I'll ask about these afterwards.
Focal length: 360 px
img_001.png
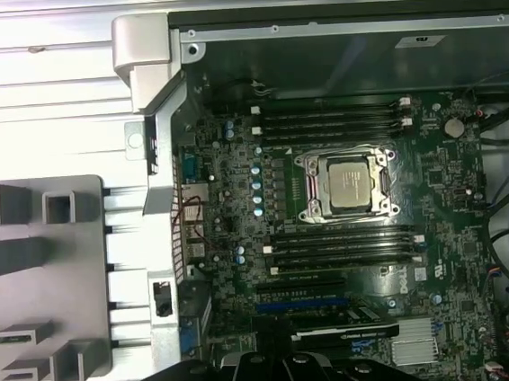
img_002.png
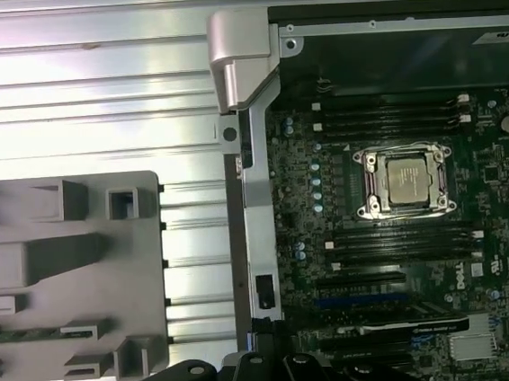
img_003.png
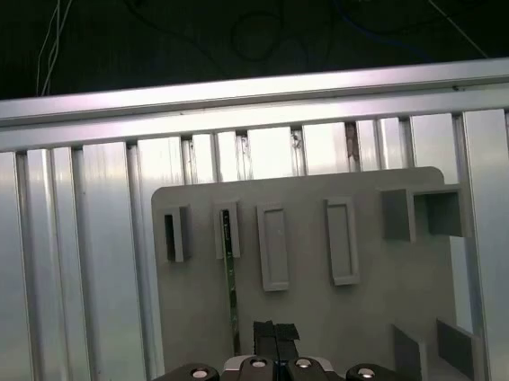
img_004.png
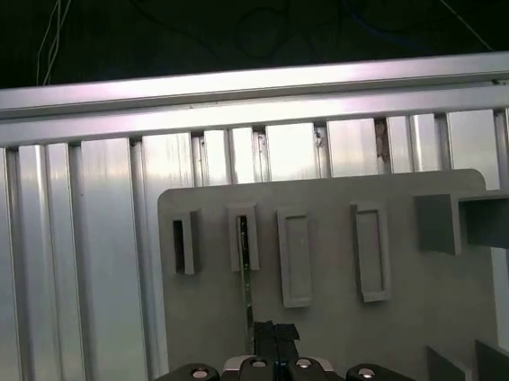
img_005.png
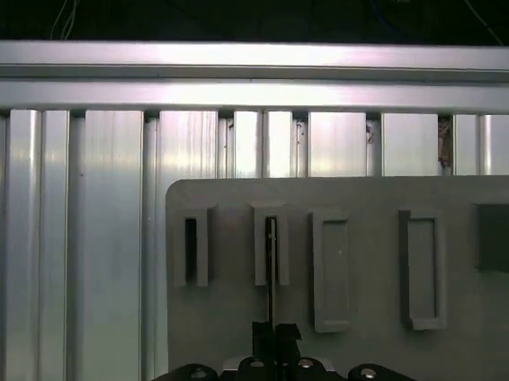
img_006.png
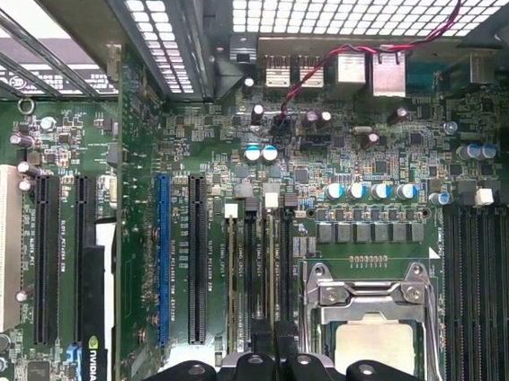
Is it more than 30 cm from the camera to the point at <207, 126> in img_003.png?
no
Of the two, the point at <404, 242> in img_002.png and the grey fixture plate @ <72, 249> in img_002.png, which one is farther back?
Of the two, the point at <404, 242> in img_002.png and the grey fixture plate @ <72, 249> in img_002.png, the farther is the point at <404, 242> in img_002.png.
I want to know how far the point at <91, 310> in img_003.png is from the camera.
In camera coordinates, the point at <91, 310> in img_003.png has a depth of 25.0 cm.
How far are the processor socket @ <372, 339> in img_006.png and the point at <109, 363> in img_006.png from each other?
Straight-line distance, the processor socket @ <372, 339> in img_006.png to the point at <109, 363> in img_006.png: 13.5 cm.
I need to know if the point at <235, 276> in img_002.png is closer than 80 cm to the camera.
yes
